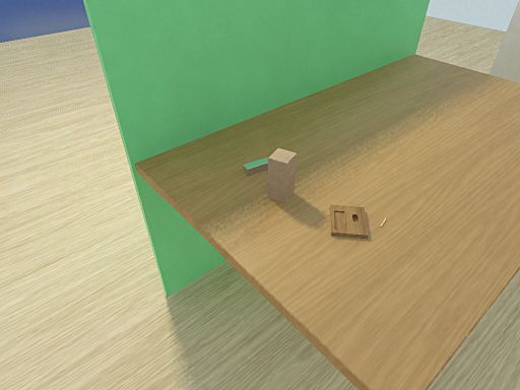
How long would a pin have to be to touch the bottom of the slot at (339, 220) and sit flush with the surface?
0.4 centimetres
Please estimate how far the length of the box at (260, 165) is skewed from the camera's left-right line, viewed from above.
30°
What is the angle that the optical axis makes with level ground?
39°
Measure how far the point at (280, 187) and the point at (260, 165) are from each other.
13.1 centimetres
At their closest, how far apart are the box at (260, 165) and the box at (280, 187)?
7.4 centimetres
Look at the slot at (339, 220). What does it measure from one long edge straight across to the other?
2.4 centimetres
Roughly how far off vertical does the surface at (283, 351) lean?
90°
